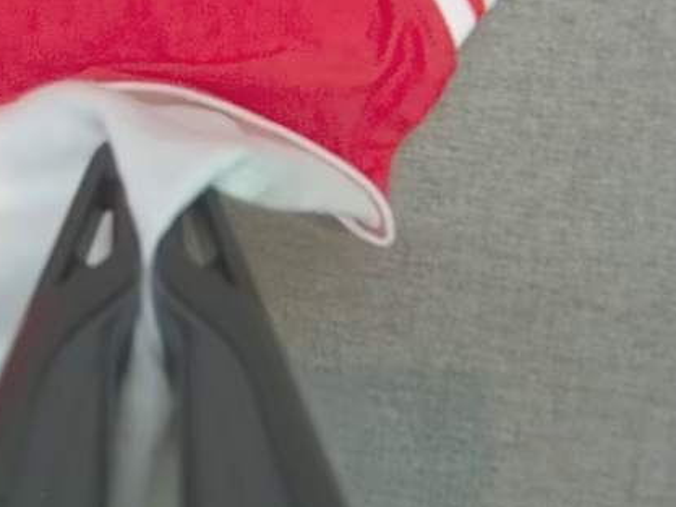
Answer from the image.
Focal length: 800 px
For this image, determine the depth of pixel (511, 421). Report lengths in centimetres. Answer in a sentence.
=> Along the camera's viewing axis, pixel (511, 421) is 21.4 cm out.
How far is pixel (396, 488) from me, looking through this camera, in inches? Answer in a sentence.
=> The camera is separated from pixel (396, 488) by 8.4 in.
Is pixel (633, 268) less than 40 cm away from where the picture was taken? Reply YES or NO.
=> YES
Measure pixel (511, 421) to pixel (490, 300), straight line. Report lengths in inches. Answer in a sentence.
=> Between pixel (511, 421) and pixel (490, 300), the distance is 1.2 in.
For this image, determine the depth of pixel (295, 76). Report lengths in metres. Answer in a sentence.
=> In camera coordinates, pixel (295, 76) has a depth of 0.190 m.
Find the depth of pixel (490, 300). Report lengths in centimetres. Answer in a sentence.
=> The range from the camera to pixel (490, 300) is 20.9 cm.
